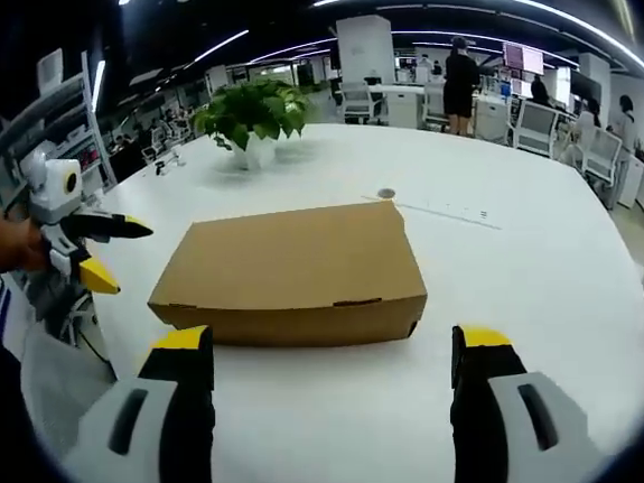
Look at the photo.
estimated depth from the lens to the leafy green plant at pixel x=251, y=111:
57.1 cm
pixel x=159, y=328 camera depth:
29.0 cm
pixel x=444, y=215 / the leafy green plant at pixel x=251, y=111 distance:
56.1 cm
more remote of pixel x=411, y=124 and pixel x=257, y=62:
pixel x=257, y=62
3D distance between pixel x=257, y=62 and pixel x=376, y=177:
662.9 cm
